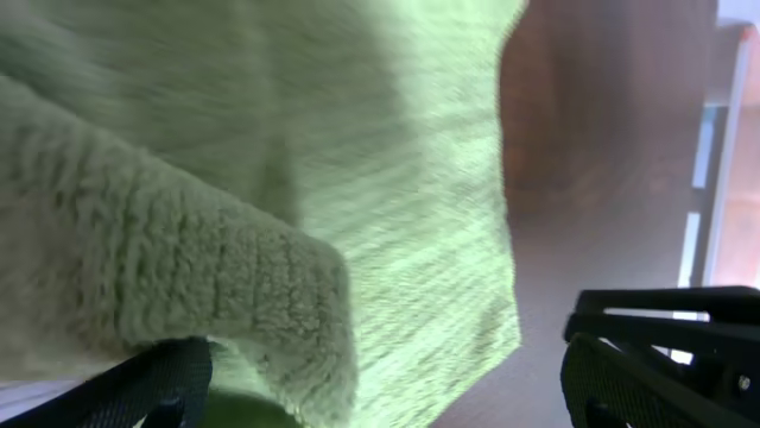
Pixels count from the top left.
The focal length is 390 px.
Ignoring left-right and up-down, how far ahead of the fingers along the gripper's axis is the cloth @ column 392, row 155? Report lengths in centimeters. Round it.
10 centimeters.
